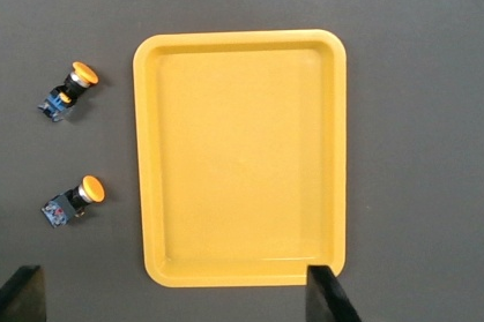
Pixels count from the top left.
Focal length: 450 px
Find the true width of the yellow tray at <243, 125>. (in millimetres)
266 mm
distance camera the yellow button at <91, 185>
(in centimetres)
59.6 cm
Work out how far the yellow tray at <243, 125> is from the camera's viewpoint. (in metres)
0.595 m
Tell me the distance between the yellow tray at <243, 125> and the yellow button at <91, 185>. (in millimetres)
217 mm
